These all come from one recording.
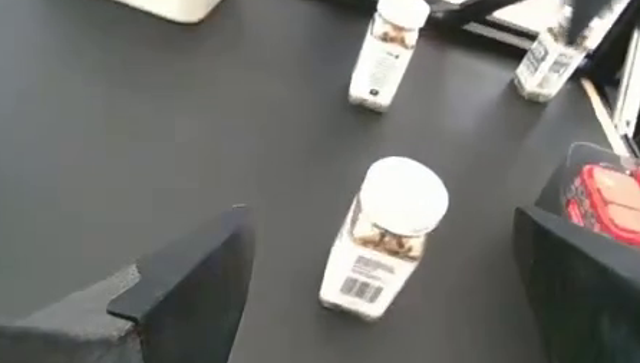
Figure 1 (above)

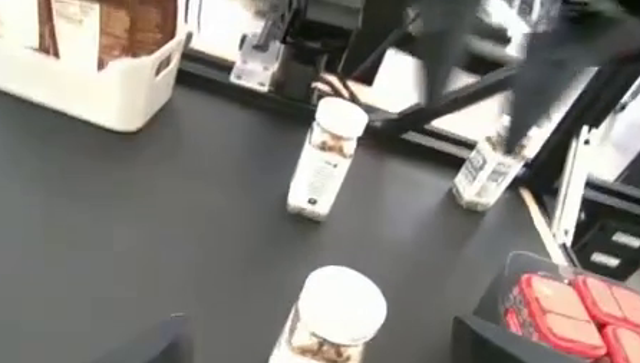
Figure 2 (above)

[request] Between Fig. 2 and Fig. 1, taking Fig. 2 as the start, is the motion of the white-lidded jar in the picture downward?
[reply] no
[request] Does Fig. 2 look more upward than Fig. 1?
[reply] yes
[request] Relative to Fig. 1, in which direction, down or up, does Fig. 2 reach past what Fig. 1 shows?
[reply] up
